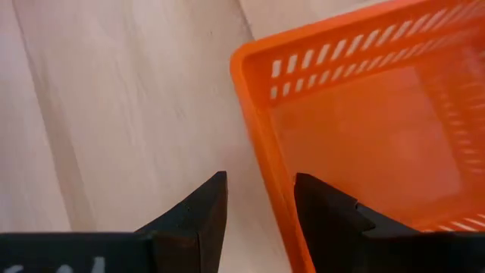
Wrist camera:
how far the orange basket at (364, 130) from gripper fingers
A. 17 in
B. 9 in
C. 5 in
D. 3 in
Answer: D
